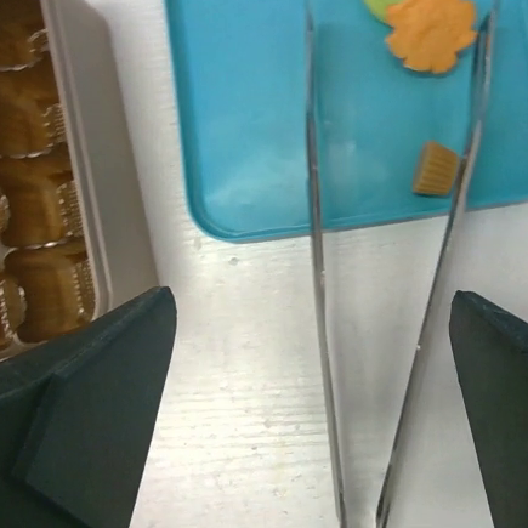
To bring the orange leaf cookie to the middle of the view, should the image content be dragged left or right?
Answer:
left
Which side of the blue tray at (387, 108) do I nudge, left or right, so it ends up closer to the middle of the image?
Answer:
right
